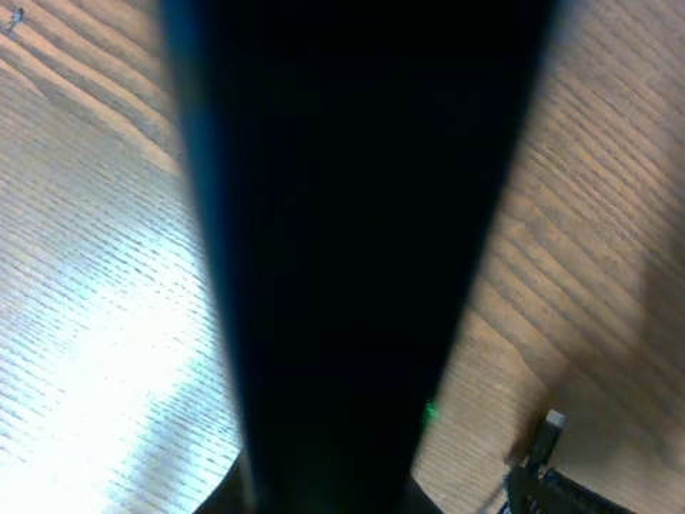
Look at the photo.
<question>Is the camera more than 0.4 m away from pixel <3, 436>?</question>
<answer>No</answer>
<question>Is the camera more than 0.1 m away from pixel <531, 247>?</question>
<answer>Yes</answer>
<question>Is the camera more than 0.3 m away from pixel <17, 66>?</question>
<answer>No</answer>
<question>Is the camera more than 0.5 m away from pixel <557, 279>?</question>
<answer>No</answer>
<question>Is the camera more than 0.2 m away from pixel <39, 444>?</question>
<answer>Yes</answer>
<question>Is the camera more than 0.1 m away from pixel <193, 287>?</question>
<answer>Yes</answer>
